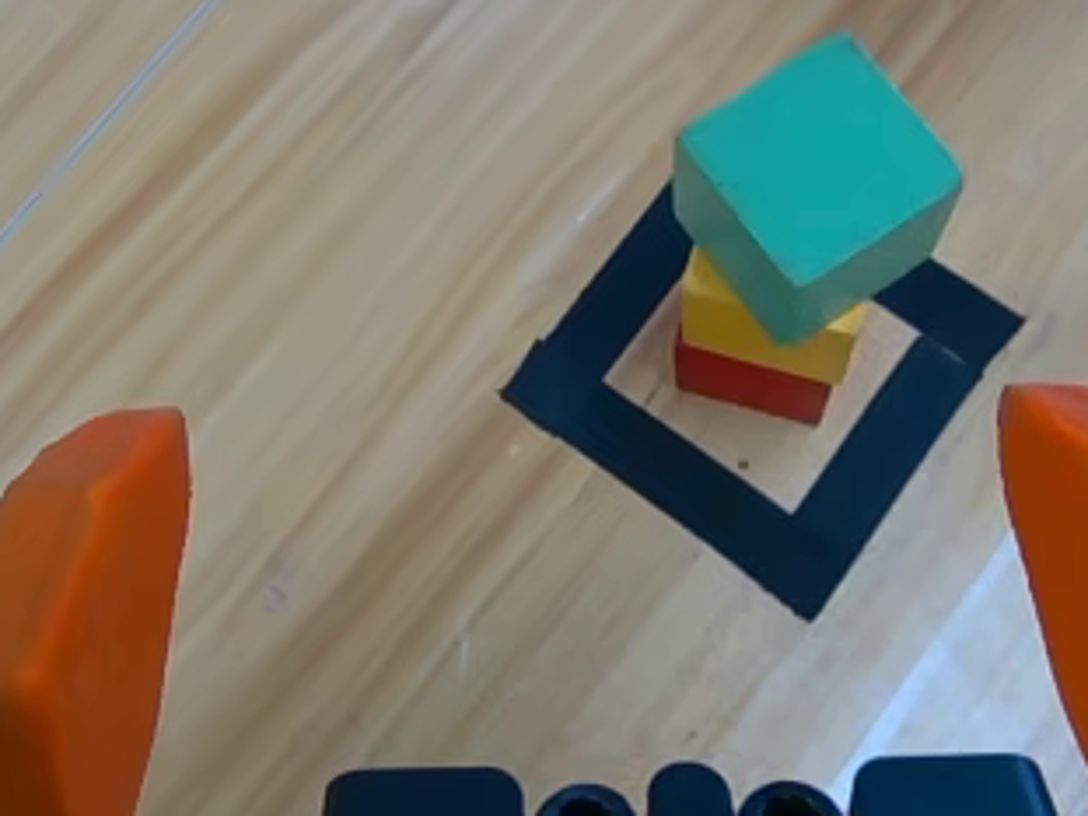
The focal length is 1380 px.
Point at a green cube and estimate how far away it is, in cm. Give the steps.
Pixel: (813, 183)
Opposite edges: (746, 96), (887, 284)
Apparent size = sqrt((887 - 746)^2 + (284 - 96)^2) = 235 px
True size: about 4.7 cm
Depth = focal length * true size / apparent size = 1380 * 4.7 / 235 = 27.6 cm
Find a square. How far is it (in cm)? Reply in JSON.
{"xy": [799, 551], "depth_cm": 36.0}
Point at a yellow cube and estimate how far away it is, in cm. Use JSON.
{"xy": [718, 323], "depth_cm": 32.3}
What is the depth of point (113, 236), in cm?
41.2
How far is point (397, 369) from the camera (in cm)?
38.8
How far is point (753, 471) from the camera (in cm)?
36.8
